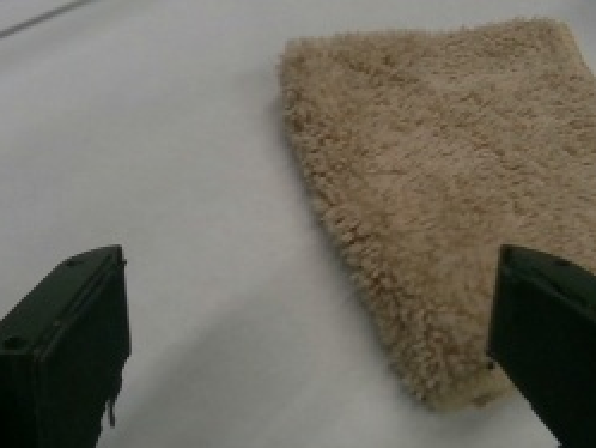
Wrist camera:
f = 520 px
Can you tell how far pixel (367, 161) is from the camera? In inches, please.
The depth is 6.4 in.
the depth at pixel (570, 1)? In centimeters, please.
That's 27.2 cm.
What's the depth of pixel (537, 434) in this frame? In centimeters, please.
Roughly 14.2 cm.
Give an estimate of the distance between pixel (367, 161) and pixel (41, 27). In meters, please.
Estimated: 0.130 m.
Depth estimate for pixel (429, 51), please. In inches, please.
Approximately 7.8 in.
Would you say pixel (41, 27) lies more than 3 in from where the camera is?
yes
